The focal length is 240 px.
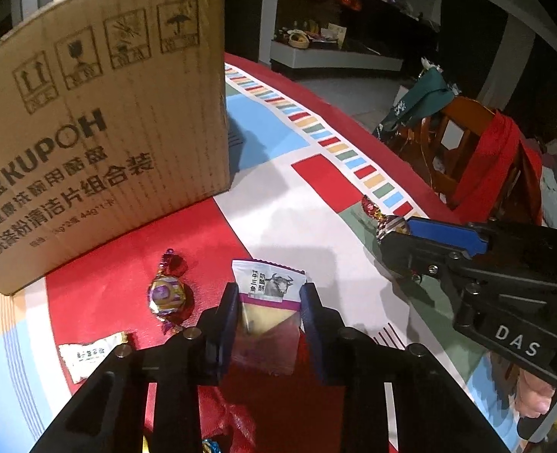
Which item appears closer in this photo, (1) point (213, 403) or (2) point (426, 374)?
(2) point (426, 374)

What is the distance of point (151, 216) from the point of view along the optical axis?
0.465 feet

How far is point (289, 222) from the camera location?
16.1cm

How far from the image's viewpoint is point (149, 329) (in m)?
0.111

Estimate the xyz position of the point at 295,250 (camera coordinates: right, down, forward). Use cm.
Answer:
(1.1, 1.5, 15.0)

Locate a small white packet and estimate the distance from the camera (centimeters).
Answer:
[89, 355], 8.5 centimeters

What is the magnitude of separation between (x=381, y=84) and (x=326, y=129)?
9.724ft

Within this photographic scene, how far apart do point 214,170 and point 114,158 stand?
65 mm

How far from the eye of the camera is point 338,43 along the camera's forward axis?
1.747 meters

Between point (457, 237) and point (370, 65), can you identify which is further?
point (370, 65)

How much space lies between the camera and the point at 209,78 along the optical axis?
9.1 centimetres

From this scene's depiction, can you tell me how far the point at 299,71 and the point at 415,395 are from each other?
241.6 centimetres

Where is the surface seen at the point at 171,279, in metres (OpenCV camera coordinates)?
(-0.057, 0.028, 0.115)

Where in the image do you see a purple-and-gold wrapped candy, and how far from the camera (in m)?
[168, 293], 0.110 m

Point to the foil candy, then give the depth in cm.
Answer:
[374, 209], 14.7 cm

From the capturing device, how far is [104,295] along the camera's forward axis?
0.380 feet

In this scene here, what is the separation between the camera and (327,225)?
164 mm

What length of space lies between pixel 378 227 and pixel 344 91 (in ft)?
7.603

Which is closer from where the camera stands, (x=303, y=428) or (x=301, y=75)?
(x=303, y=428)

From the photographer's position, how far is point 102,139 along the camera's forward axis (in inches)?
3.19

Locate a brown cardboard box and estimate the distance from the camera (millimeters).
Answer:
(93, 131), 75 millimeters
